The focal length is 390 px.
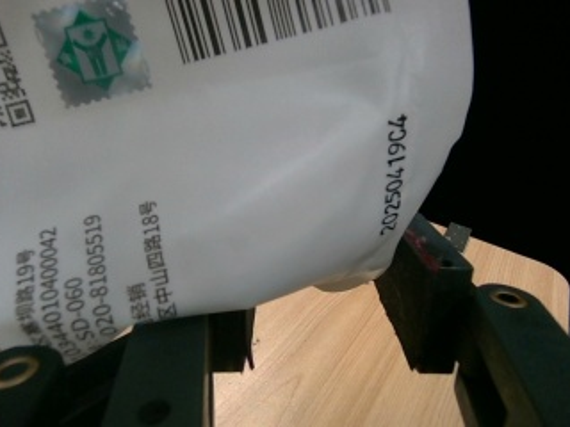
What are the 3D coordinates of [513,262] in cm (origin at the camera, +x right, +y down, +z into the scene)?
(20.2, 4.3, 34.2)

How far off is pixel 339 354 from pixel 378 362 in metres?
0.024

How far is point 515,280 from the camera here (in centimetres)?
31.9

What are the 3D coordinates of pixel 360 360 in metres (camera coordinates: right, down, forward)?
(0.046, 0.090, 0.236)

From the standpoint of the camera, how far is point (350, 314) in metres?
0.270

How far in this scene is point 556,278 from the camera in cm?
32.8

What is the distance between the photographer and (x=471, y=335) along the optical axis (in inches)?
2.87

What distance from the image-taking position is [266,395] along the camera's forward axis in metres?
0.210

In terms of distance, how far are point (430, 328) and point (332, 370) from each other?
6.57 inches

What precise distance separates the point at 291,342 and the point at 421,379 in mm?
80

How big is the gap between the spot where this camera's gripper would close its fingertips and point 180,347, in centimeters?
6.1

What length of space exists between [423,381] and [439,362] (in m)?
0.171

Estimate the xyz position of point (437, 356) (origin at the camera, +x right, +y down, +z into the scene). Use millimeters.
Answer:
(31, 29, 79)

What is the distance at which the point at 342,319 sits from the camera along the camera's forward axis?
0.265 m

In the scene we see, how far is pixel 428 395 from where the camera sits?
0.219 metres

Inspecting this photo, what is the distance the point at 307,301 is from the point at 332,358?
1.94 inches

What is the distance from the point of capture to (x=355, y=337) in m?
0.251

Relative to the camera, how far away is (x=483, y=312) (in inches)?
2.70

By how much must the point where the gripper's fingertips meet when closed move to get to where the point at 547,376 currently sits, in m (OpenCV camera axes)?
(0.029, 0.015, -0.059)

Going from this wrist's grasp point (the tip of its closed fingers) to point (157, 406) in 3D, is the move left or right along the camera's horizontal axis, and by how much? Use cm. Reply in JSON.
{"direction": "left", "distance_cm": 2.5}

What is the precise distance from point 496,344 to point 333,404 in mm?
169
